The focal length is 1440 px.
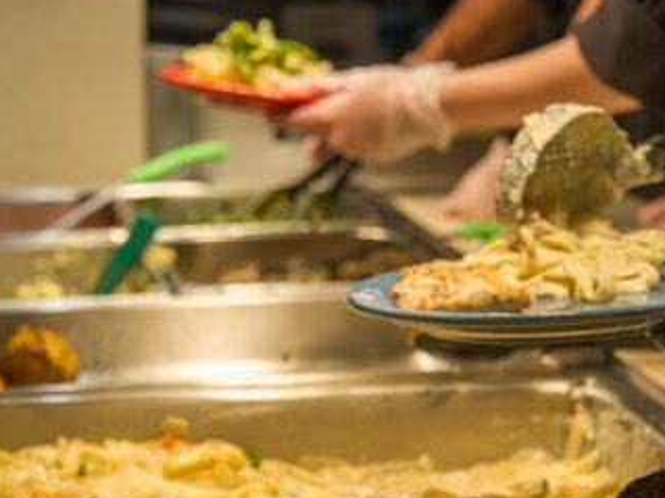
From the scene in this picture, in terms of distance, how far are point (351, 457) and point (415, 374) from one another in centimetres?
16

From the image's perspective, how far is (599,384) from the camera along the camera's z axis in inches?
83.3

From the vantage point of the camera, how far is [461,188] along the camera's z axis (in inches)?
144

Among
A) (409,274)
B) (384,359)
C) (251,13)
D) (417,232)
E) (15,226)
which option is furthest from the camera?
(251,13)

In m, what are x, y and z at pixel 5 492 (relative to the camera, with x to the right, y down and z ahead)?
(-0.43, 0.32, 1.90)

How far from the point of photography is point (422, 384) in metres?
2.18

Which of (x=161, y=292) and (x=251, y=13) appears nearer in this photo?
(x=161, y=292)

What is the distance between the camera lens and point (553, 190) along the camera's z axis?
1.79 metres

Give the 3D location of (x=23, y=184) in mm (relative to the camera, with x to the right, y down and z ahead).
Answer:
(-926, -194, 4365)

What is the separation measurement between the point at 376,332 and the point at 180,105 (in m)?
1.96

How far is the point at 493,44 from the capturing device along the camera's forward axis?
445 cm

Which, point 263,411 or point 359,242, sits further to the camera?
point 359,242

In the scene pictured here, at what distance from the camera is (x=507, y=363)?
7.36ft

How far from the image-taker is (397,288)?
1.58 meters

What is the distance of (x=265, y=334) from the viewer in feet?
8.87

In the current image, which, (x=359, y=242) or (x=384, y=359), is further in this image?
(x=359, y=242)

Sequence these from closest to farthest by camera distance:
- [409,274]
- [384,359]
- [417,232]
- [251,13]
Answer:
[409,274]
[384,359]
[417,232]
[251,13]

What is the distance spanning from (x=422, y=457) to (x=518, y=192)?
58cm

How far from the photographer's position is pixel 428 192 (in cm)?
415

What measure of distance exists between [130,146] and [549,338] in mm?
3091

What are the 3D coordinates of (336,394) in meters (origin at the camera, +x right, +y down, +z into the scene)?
(0.01, 0.22, 2.15)

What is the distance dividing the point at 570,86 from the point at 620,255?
46.3 inches

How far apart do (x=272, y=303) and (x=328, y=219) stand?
937mm
